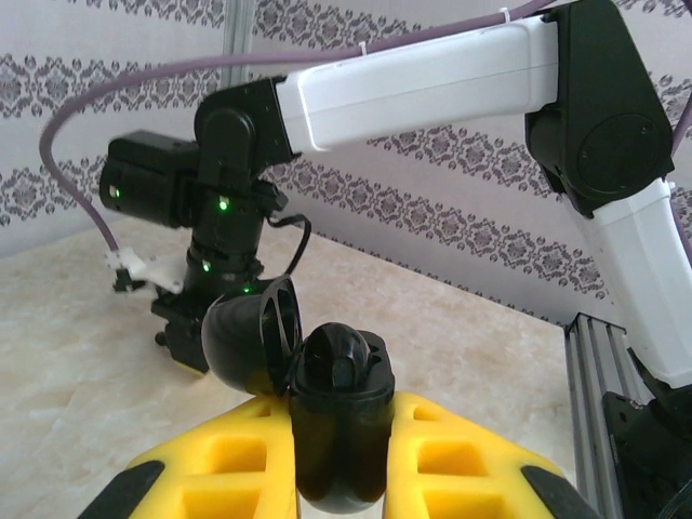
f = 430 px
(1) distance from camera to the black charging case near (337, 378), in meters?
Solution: 0.076m
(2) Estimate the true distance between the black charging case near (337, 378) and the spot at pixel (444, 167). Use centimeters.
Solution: 70.4cm
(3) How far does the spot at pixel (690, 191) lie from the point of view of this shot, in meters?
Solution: 0.600m
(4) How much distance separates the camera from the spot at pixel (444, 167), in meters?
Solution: 0.730m
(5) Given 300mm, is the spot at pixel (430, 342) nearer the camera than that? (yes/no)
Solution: no
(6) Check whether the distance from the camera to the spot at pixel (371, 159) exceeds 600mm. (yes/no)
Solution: yes
